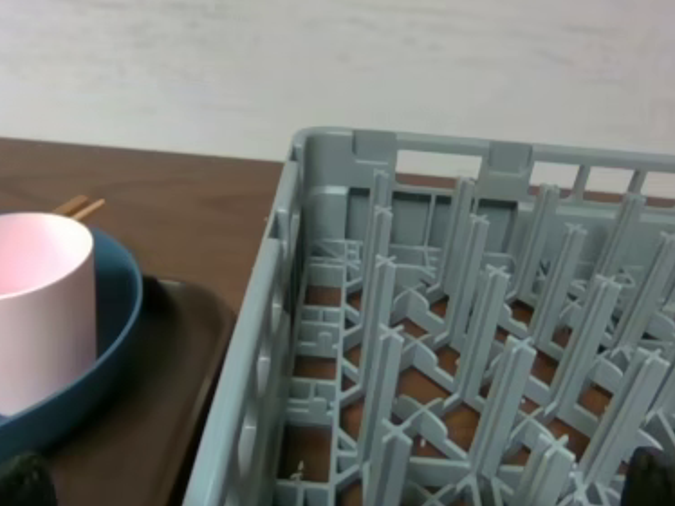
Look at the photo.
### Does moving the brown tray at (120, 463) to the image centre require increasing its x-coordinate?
yes

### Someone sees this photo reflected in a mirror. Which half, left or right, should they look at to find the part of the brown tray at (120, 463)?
right

